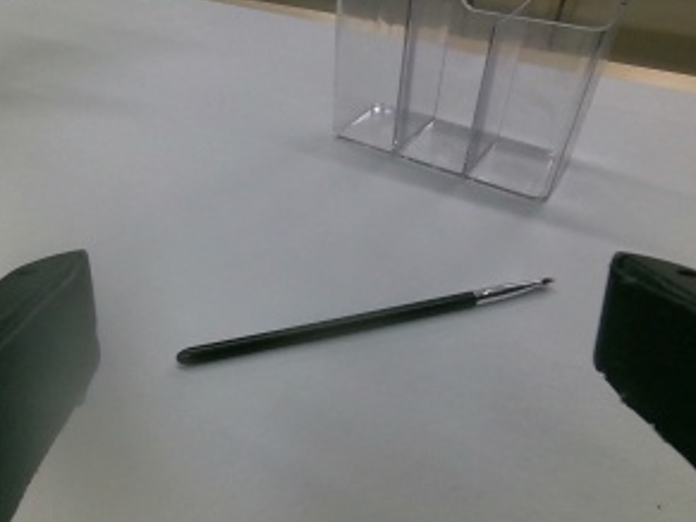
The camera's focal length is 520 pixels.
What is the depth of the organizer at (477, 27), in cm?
25.1
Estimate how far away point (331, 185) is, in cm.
27.5
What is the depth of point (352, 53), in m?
0.276
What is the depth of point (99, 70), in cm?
40.4
